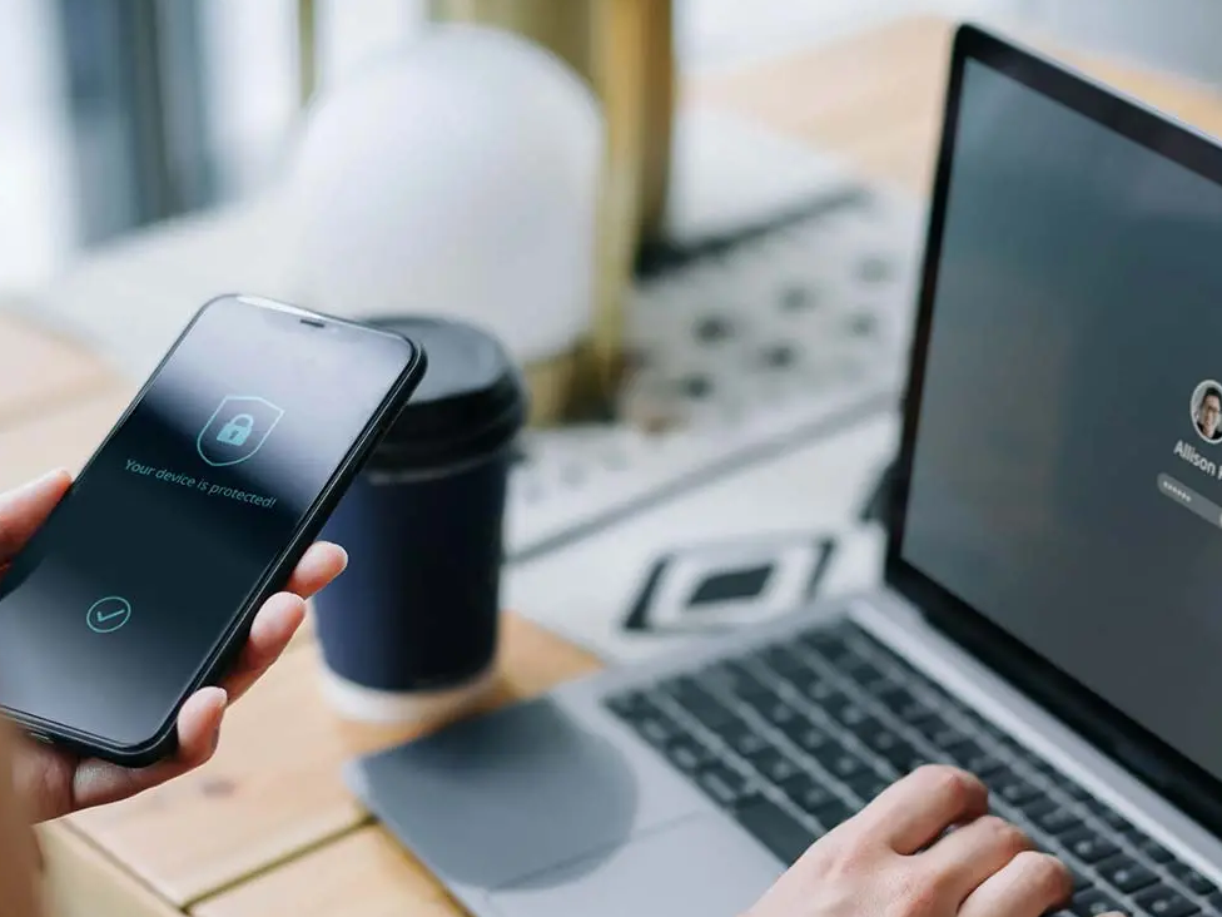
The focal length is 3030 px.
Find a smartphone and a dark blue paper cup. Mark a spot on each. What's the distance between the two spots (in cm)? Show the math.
Smartphone: pixel (188, 521), depth ~ 85.4 cm
Dark blue paper cup: pixel (425, 534), depth ~ 90.7 cm
Offset in the image plane ~ 6.2 cm
Depth offset = 90.7 - 85.4 = 5.3 cm
Straight-line distance = sqrt(offset in the image plane**2 + depth offset**2) = sqrt(6.2**2 + 5.3**2) = 8.2 cm
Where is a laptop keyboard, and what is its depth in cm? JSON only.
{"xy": [894, 724], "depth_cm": 91.5}
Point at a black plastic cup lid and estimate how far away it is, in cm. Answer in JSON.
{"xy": [453, 396], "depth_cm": 88.7}
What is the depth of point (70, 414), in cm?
111.6
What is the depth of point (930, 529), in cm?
95.0
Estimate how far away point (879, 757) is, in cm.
90.1
